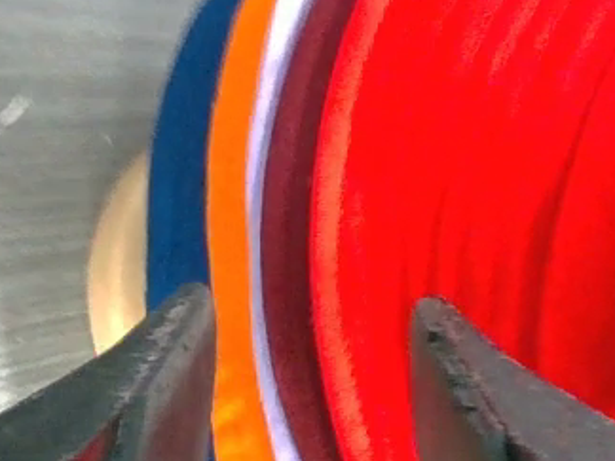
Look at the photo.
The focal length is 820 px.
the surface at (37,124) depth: 12.1 in.
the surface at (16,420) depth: 3.5 in.
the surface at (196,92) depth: 10.3 in.
